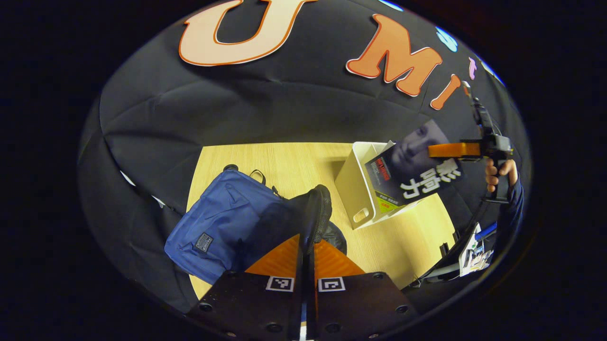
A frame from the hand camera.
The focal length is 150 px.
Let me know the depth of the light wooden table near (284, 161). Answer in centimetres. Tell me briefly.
Depth: 59.1 cm.
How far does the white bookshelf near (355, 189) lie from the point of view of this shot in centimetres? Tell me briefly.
Maybe 42.5 cm.
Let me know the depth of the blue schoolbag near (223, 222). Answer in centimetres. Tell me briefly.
Estimated at 27.7 cm.
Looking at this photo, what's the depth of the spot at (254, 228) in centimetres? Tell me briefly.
Estimated at 29.6 cm.
